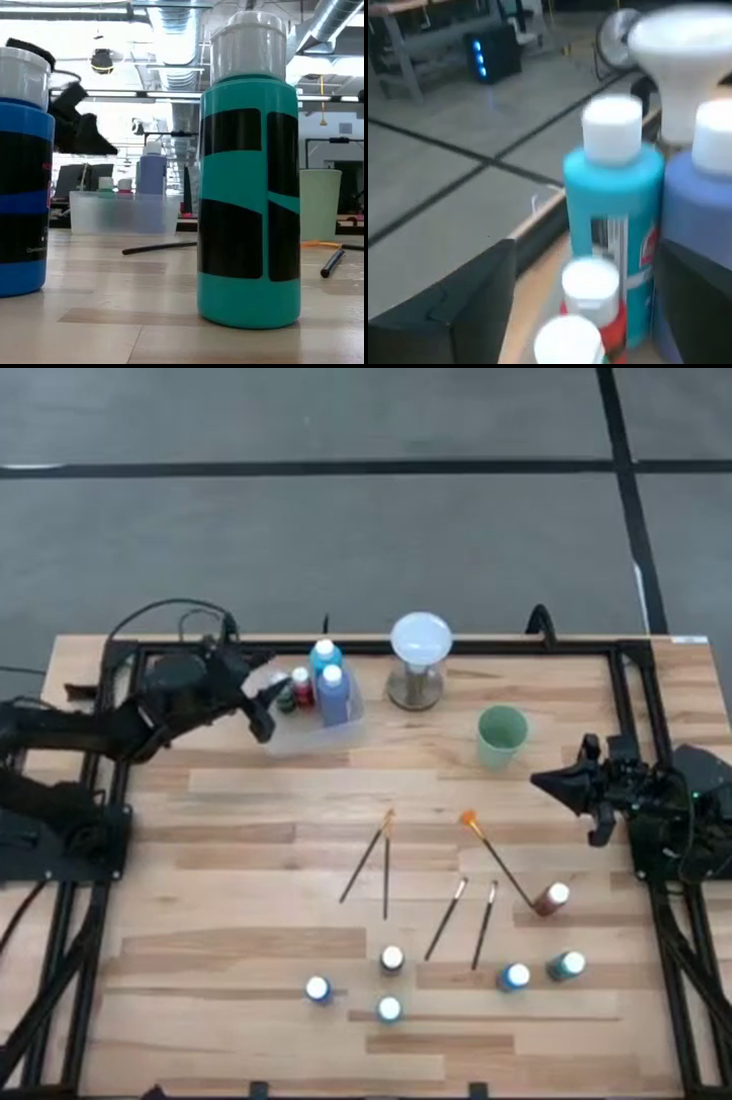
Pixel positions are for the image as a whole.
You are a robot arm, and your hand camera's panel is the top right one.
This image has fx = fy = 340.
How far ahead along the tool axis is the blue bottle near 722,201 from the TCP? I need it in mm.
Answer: That'd be 35 mm.
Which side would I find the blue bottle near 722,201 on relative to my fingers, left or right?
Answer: Pretty sure it's right.
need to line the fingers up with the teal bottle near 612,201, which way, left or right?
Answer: Right.
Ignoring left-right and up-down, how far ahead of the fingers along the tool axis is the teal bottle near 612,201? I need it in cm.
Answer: Looks like 5.0 cm.
